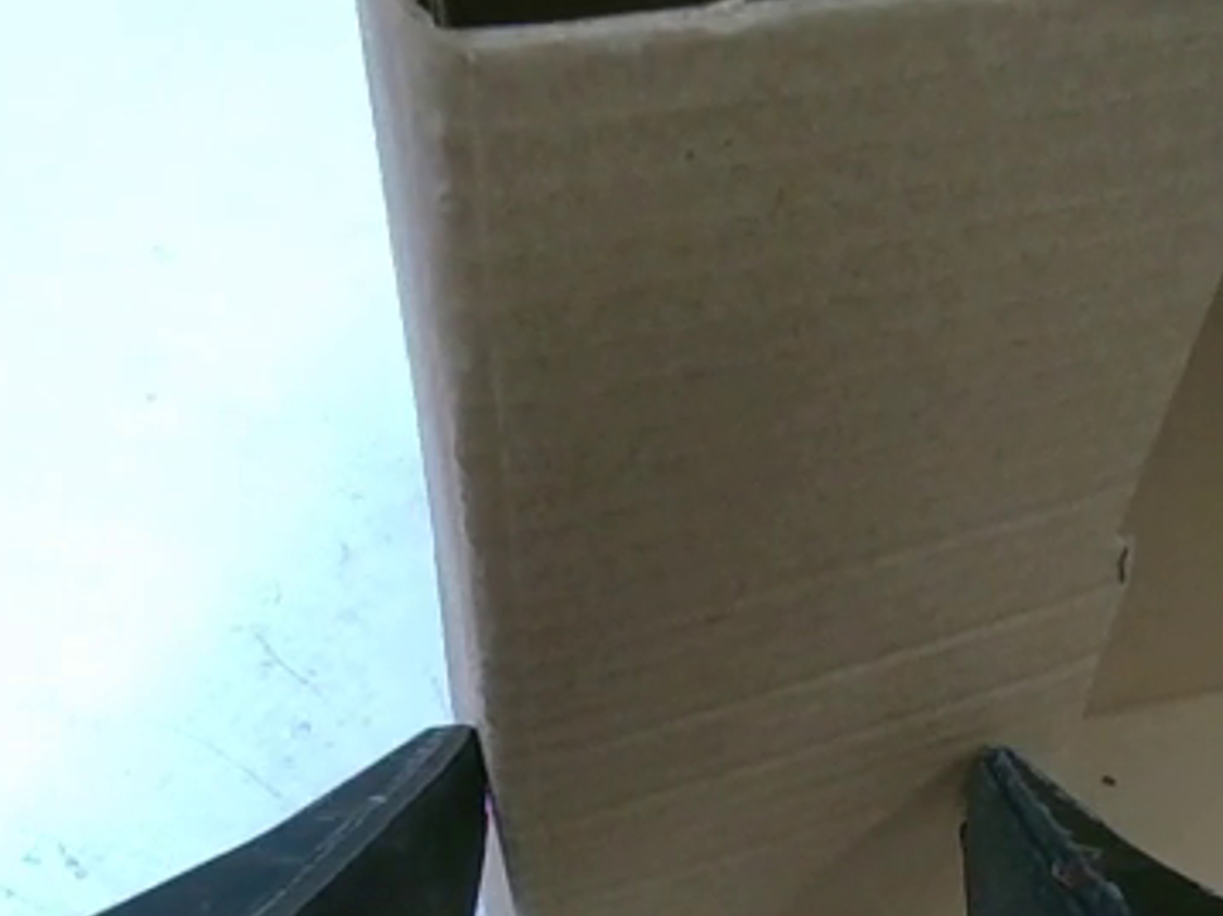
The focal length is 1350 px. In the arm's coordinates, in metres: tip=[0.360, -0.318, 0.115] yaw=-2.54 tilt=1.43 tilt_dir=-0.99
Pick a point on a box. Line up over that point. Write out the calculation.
Box: at (1176, 292)
Where the gripper would land: (719, 771)
Offset right in the picture ≈ 0.025 m
Offset up in the picture ≈ 0.010 m
Picture right, in the arm's axes = (cos(yaw), sin(yaw)) = (cos(-2.54), sin(-2.54)) = (-0.824, -0.566)
Picture up, in the arm's axes = (-sin(yaw), cos(yaw)) = (0.566, -0.824)
Move = offset right × picture right + offset up × picture up = 0.025 × (-0.824, -0.566) + 0.010 × (0.566, -0.824) = (-0.015, -0.022) m
Target = tip + move = (0.360, -0.318) + (-0.015, -0.022) = (0.345, -0.340) m
Distance to move = √((-0.015)² + (-0.022)²) = 0.027 m
Lined up already (within 0.02 m)? 0.027 ≥ 0.02, so no
